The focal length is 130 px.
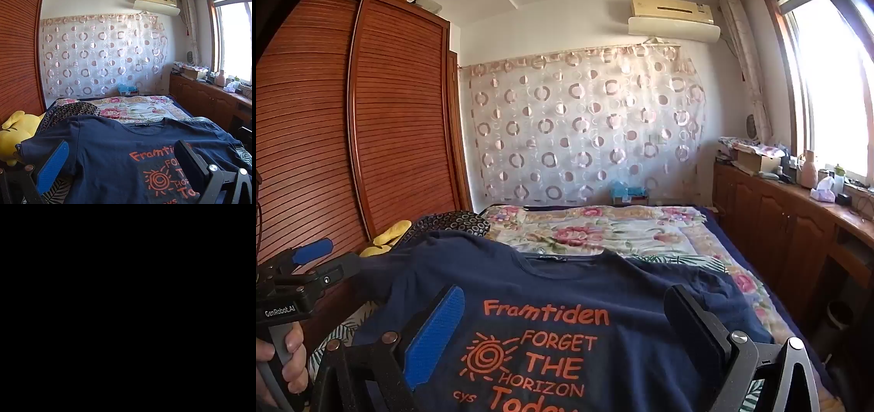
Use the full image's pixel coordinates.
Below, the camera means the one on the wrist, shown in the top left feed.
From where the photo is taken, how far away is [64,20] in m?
1.515

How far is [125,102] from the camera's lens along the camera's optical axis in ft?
4.576

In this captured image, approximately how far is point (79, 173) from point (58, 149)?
0.138 metres

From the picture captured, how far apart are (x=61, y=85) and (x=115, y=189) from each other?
199.7 cm

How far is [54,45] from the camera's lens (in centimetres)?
161.4

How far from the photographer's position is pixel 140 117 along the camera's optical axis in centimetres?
104.2

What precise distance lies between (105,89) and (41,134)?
179.4 centimetres

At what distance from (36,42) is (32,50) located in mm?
108

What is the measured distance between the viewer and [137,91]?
1996mm

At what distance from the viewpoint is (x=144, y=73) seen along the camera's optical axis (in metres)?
2.066

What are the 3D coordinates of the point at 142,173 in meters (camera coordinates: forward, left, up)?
(0.242, -0.039, -0.157)

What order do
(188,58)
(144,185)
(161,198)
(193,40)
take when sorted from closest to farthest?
(161,198) < (144,185) < (193,40) < (188,58)

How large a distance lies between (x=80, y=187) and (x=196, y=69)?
184.8cm

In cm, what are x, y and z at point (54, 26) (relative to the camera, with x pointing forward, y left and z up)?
(150.5, 112.2, 123.0)

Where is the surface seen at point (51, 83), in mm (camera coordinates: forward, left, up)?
(1803, 1214, 317)

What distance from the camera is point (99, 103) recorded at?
52.87 inches

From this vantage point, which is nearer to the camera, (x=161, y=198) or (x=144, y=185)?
(x=161, y=198)

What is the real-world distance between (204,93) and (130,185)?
1.593m

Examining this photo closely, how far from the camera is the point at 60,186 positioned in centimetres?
19.6

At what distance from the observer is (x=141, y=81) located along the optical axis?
2.101 metres

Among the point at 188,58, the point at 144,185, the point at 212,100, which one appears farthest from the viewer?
the point at 188,58

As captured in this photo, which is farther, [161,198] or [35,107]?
[35,107]

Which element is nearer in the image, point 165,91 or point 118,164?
point 118,164
